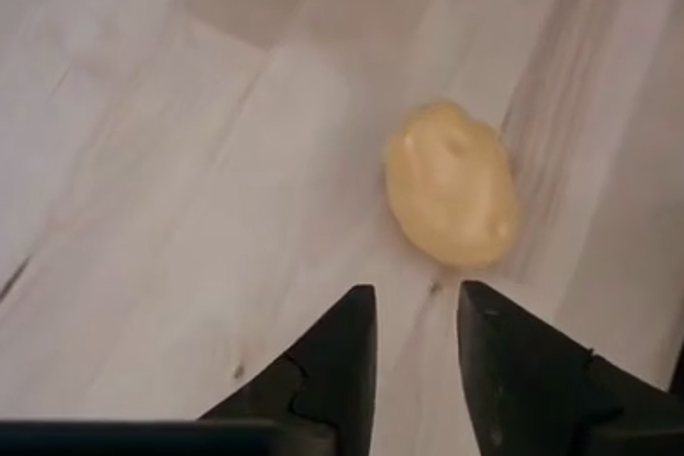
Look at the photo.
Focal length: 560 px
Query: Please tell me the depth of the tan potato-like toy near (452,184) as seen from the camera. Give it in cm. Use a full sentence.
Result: The camera is separated from the tan potato-like toy near (452,184) by 18.1 cm.
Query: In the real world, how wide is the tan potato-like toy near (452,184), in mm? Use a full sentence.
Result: To grasp the tan potato-like toy near (452,184), the gripper must open about 42 mm.
